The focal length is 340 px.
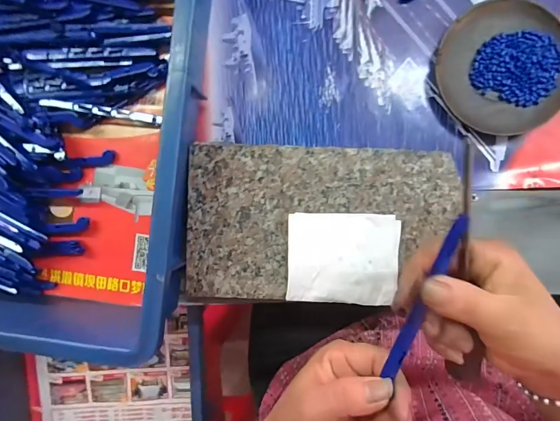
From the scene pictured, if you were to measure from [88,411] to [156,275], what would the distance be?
41.8 centimetres

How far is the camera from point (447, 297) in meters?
0.174

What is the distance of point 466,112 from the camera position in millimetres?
284

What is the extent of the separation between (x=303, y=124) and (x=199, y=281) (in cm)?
17.0

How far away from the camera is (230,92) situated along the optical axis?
322 mm

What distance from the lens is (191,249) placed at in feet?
1.012

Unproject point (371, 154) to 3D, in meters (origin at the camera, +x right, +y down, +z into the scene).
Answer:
(0.079, -0.048, 0.284)

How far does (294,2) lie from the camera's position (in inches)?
12.34

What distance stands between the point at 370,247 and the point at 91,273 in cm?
26.3

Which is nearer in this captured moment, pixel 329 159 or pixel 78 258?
pixel 329 159

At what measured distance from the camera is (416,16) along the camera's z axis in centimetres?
29.9

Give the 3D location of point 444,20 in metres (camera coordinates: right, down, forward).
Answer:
(0.150, -0.173, 0.293)

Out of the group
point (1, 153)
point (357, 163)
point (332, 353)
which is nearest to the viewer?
point (332, 353)

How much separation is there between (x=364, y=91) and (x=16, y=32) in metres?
0.310

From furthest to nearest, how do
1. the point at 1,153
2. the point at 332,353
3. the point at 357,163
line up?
the point at 1,153 > the point at 357,163 > the point at 332,353

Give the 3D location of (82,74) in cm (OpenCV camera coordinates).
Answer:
(-17.5, -12.2, 32.5)

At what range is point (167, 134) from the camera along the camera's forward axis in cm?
25.2

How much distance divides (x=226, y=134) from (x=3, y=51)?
20.8cm

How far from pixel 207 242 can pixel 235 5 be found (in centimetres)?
21.9

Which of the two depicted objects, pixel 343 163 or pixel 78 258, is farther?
pixel 78 258

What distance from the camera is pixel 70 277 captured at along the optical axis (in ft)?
1.137

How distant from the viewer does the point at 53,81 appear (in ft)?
1.065

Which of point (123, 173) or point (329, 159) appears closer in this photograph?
point (329, 159)
